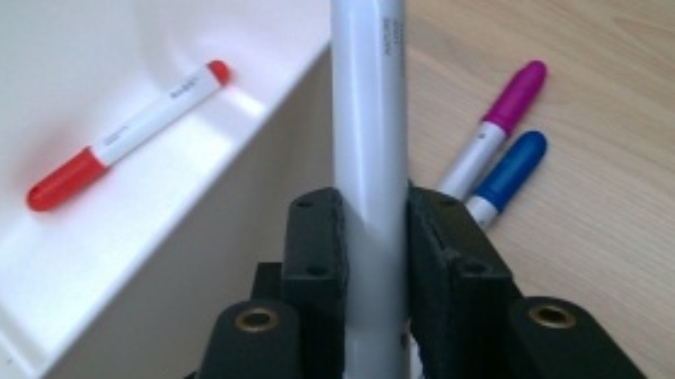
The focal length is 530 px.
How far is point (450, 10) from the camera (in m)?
0.316
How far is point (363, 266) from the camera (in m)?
0.092
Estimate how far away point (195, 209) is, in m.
0.128
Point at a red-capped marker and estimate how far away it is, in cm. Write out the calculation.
Location: (122, 135)
Edge pixels: (30, 208), (225, 64)
Size in the image = √((225 - 30)² + (208 - 64)²) = 242 px
Physical size ≈ 13.3 cm
Distance from the camera = focal length · physical size / size in the image = 530 · 13.3 / 242 = 29.1 cm
